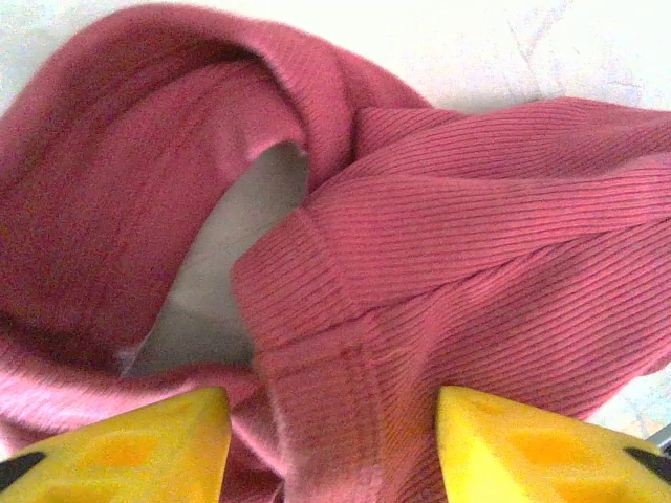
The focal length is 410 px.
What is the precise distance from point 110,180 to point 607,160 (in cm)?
12.0

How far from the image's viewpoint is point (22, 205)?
0.087 metres

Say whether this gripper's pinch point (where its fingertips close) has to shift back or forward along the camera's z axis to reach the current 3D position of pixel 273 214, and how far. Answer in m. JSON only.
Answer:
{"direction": "forward", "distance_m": 0.024}

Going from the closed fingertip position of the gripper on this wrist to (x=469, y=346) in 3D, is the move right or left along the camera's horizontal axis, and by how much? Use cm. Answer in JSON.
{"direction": "right", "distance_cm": 2.8}

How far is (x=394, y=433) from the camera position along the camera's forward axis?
8.2 centimetres

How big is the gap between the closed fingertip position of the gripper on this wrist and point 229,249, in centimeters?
5.1

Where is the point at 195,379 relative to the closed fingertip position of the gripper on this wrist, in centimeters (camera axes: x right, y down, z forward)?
(-3.5, -0.2, 1.3)

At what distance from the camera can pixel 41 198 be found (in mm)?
89

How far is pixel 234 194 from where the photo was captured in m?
0.110

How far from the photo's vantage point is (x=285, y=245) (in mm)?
83

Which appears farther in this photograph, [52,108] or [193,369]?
[193,369]

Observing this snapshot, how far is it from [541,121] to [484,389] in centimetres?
7.6

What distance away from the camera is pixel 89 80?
0.272 feet

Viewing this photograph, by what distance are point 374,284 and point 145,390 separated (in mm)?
64

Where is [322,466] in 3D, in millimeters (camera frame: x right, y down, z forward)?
(-1, 40, 77)

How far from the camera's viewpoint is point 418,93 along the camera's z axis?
0.123 metres

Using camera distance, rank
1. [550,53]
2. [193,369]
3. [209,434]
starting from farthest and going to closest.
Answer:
[550,53] > [193,369] > [209,434]

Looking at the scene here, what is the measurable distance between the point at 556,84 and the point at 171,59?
134 mm

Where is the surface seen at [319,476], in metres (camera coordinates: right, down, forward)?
(-0.002, 0.042, 0.078)

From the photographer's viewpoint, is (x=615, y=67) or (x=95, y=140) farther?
(x=615, y=67)

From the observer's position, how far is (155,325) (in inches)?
4.43

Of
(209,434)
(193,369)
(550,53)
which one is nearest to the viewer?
(209,434)

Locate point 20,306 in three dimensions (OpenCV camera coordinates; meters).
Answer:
(-0.070, 0.012, 0.092)

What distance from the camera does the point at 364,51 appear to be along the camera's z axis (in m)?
0.112

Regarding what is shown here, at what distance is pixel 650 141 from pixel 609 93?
78mm

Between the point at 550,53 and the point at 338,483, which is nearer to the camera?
the point at 338,483

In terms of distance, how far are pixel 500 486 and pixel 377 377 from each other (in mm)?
27
